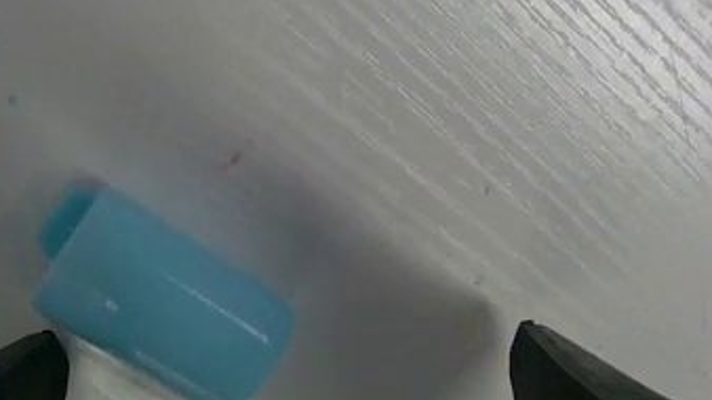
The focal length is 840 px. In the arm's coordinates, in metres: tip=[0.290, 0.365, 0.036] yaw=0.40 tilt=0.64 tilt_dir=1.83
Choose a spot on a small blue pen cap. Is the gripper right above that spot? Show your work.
Small blue pen cap: at (131, 285)
Spot straight below the gripper: (286, 347)
Gap right in the image ≈ -0.026 m
Gap up in the image ≈ 0.014 m
Image right, in the arm's axes = (cos(yaw), sin(yaw)) = (cos(0.40), sin(0.40)) = (0.921, 0.389)
Image up, in the arm's axes = (-sin(yaw), cos(yaw)) = (-0.389, 0.921)
Move = gap right × image right + gap up × image up = -0.026 × (0.921, 0.389) + 0.014 × (-0.389, 0.921) = (-0.029, 0.003) m
Goal = tip + move = (0.290, 0.365) + (-0.029, 0.003) = (0.261, 0.368) m
Length of the move = √((-0.029)² + 0.003²) = 0.029 m
Lined up (within 0.02 m)? 0.029 ≥ 0.02, so no
